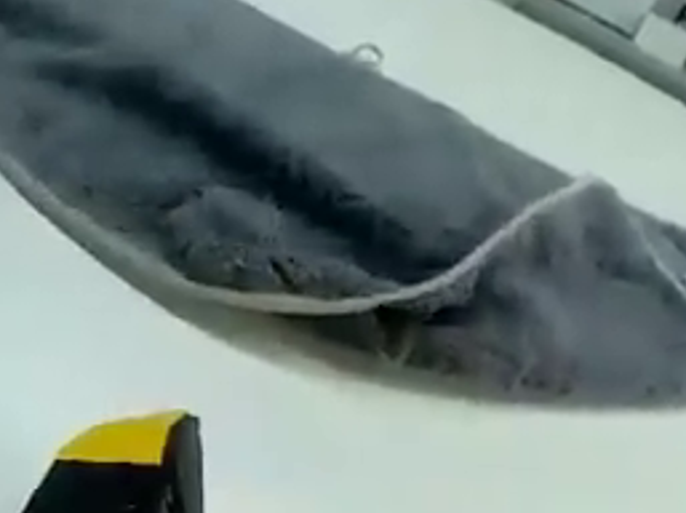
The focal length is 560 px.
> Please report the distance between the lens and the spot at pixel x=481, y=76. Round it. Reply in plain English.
Along the camera's viewing axis, the spot at pixel x=481, y=76 is 55cm out.
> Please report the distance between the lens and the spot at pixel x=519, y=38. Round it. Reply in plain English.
Along the camera's viewing axis, the spot at pixel x=519, y=38 is 80cm out.
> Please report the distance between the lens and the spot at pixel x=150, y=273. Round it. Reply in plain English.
Along the camera's viewing axis, the spot at pixel x=150, y=273 is 21cm out.
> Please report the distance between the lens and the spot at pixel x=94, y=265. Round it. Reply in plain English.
Along the camera's viewing axis, the spot at pixel x=94, y=265 is 20cm out.
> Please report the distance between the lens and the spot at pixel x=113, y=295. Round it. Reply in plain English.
Along the camera's viewing axis, the spot at pixel x=113, y=295 is 19cm out.
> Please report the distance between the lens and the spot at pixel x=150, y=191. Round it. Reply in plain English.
Along the camera's viewing axis, the spot at pixel x=150, y=191 is 23cm out.
